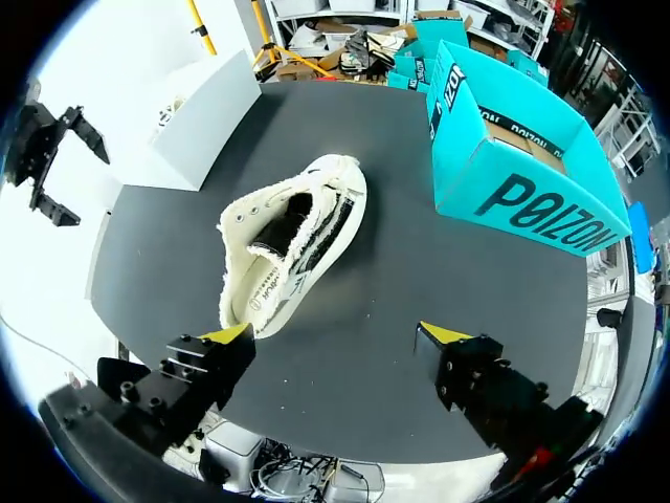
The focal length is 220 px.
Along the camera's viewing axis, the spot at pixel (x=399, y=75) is 96.2cm out.
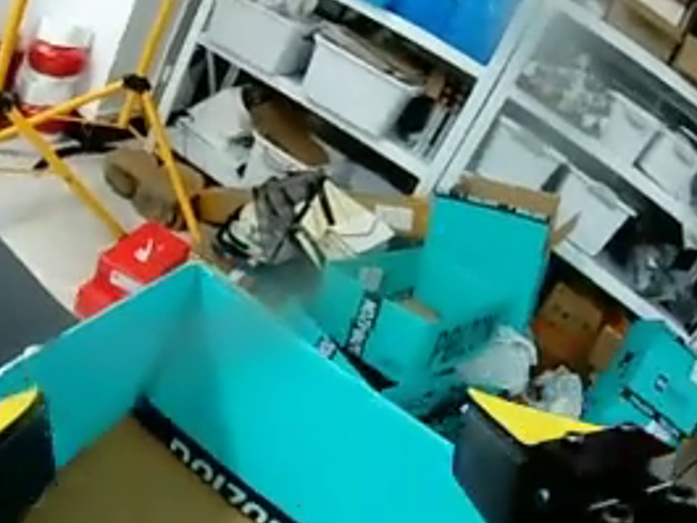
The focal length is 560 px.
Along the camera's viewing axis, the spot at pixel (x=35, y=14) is 182.7cm out.
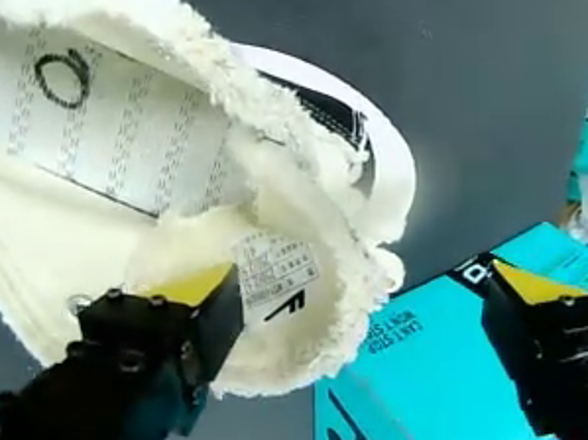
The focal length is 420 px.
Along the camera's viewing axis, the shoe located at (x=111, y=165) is 16.8cm out.
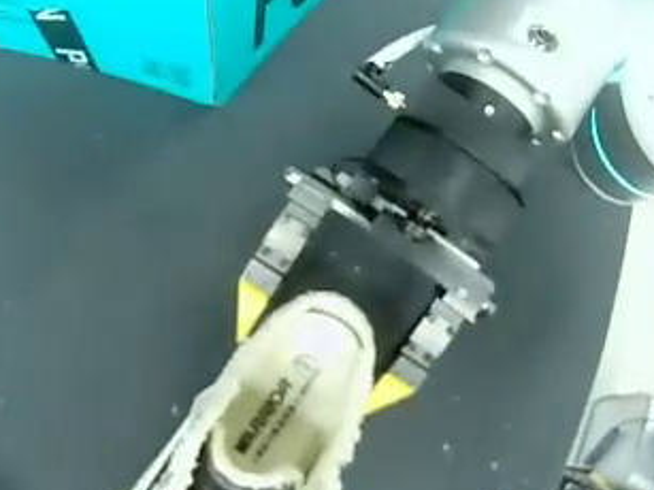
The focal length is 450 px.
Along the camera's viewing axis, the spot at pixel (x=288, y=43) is 38.2cm out.
